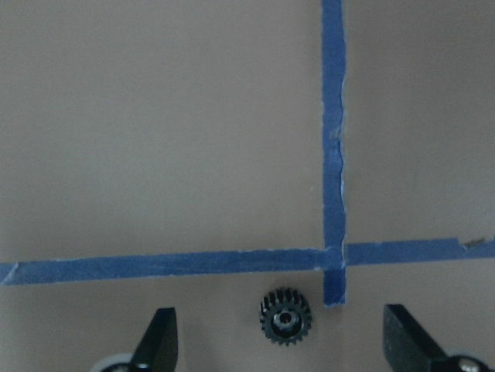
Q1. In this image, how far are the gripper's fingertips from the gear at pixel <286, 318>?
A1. Measured from the fingertips, the gear at pixel <286, 318> is 6 mm away.

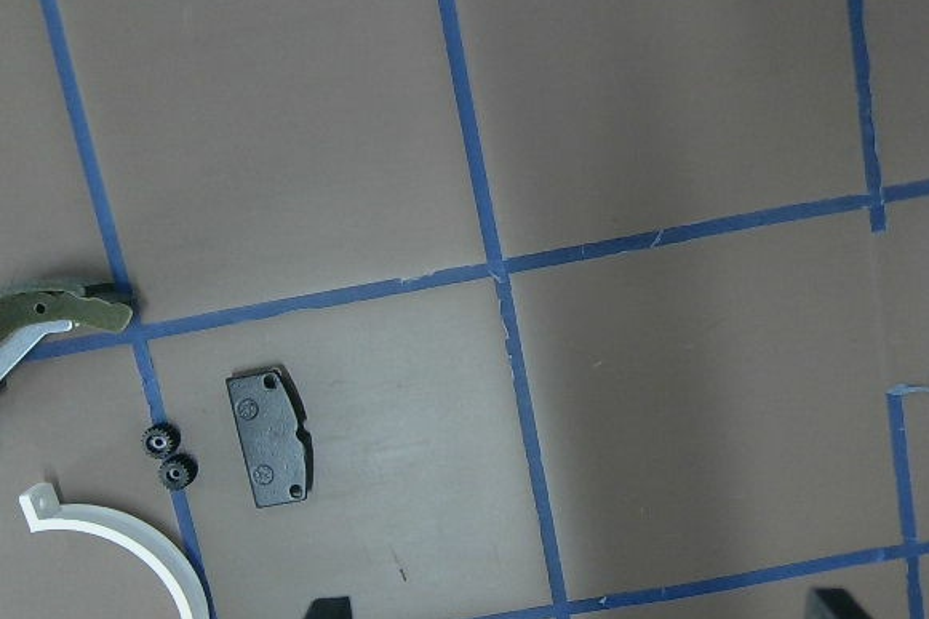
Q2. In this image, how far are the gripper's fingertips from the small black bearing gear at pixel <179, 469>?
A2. Measured from the fingertips, the small black bearing gear at pixel <179, 469> is 405 mm away.

